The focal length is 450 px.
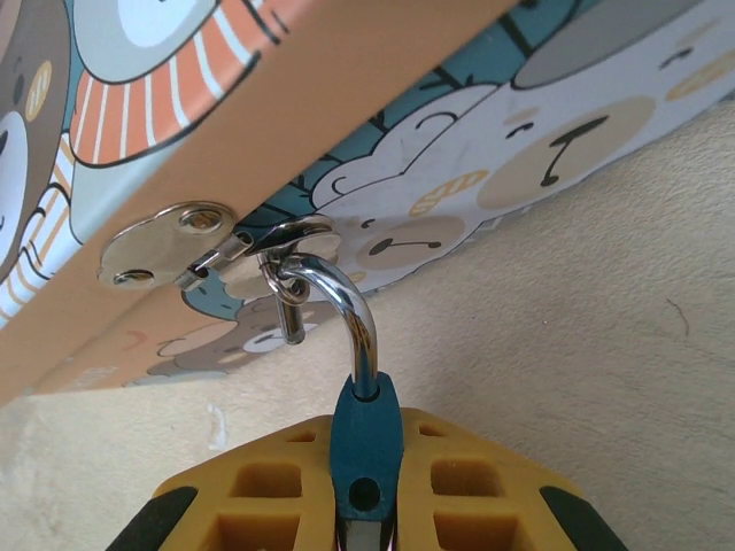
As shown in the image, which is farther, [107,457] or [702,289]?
[107,457]

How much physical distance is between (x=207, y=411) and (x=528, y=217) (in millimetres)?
115

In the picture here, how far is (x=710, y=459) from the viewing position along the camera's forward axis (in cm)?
7.9

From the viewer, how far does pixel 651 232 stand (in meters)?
0.09

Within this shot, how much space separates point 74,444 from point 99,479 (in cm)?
2.4

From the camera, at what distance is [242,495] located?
71 millimetres

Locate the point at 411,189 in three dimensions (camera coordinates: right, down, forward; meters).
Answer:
(0.007, -0.014, 0.075)

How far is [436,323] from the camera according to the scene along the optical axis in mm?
109

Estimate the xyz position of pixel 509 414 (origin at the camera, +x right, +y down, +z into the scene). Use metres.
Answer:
(0.030, 0.031, 0.097)

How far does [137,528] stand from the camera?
0.06 metres

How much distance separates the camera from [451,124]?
6.2 centimetres

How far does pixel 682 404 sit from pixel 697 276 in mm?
24

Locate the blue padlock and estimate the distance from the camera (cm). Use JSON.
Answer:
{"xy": [365, 432], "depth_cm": 7.1}

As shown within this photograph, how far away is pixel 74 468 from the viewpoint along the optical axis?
7.17 inches

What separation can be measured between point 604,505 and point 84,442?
18.9cm

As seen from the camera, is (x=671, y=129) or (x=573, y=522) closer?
(x=573, y=522)

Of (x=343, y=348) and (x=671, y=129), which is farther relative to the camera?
(x=343, y=348)

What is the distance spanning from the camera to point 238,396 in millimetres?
139
